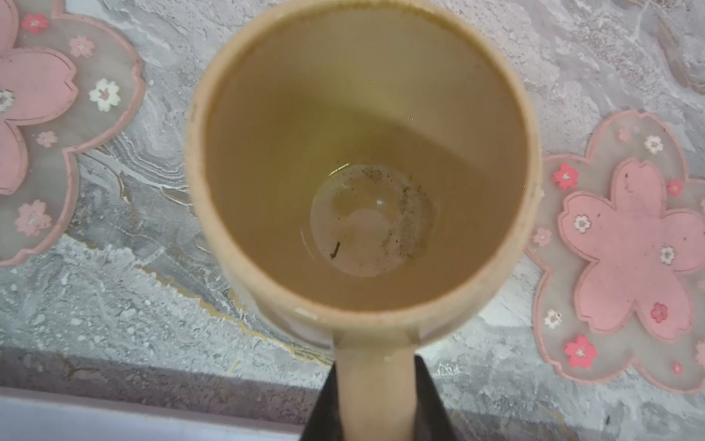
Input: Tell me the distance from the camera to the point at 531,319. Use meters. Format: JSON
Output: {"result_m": 0.175}
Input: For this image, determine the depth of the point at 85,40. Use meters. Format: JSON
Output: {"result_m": 0.166}
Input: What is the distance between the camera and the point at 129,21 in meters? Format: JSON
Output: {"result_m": 0.170}
